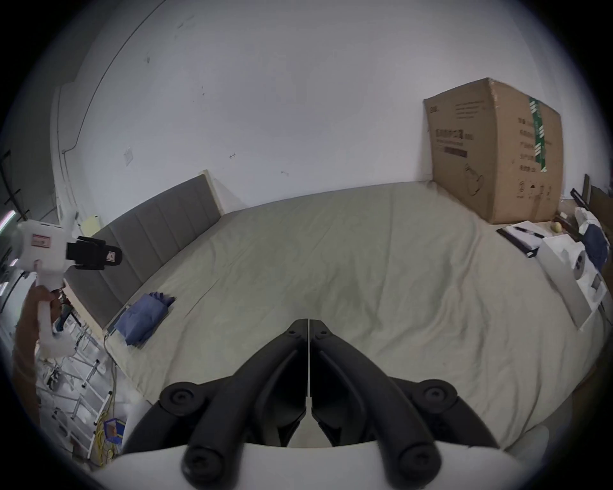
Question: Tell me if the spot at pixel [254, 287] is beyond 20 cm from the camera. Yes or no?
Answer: yes

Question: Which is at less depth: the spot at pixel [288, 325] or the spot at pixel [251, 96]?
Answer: Comparing how far the spot at pixel [288, 325] and the spot at pixel [251, 96] are from the camera, the nearer is the spot at pixel [288, 325].

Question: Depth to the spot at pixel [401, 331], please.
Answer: The picture puts the spot at pixel [401, 331] at a depth of 27.6 cm.

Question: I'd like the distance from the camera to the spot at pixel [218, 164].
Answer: The distance from the camera to the spot at pixel [218, 164] is 112.3 cm.

